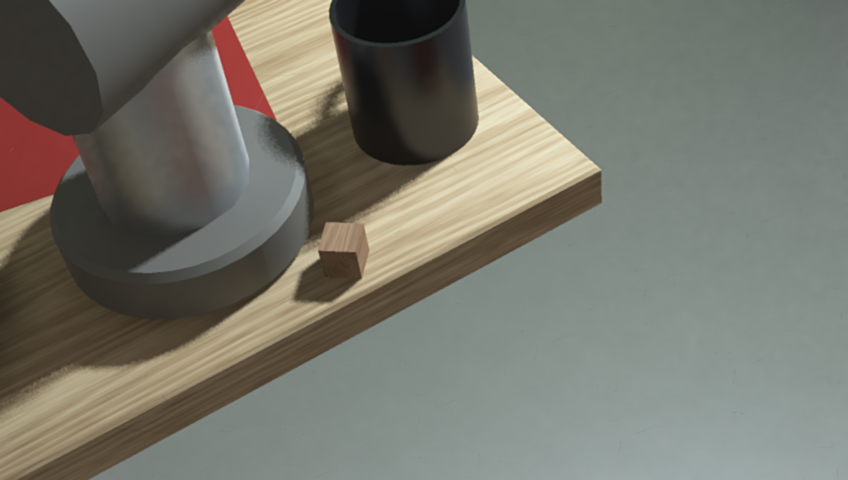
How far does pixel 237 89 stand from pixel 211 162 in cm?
16.0

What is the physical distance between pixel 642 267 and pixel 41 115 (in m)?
1.381

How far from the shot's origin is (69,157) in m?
0.754

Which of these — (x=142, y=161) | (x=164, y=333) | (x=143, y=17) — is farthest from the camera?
(x=164, y=333)

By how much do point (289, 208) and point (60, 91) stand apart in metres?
0.143

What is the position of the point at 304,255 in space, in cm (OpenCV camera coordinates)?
(-6.4, 0.8, 67.5)

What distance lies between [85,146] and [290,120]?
16.5 cm

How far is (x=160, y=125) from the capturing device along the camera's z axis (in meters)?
0.598

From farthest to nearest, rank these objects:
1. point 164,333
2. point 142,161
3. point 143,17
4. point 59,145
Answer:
point 59,145 → point 164,333 → point 142,161 → point 143,17

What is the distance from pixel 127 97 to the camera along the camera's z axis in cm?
56.4

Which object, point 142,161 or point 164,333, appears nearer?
point 142,161

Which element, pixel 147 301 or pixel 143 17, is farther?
pixel 147 301

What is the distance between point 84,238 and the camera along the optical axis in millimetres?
652

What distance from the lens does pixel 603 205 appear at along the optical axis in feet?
6.438

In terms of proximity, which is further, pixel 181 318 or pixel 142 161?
pixel 181 318

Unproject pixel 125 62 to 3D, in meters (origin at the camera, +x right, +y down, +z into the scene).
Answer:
(-0.127, -0.076, 0.538)

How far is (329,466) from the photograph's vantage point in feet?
5.529

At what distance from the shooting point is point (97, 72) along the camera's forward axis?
524 mm

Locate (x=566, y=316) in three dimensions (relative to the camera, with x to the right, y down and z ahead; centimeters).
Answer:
(20.5, 11.0, 181.7)

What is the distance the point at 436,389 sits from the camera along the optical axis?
1753mm

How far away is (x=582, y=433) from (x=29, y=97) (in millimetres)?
1211

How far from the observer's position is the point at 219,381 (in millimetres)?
633

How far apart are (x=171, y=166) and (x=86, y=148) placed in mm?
42
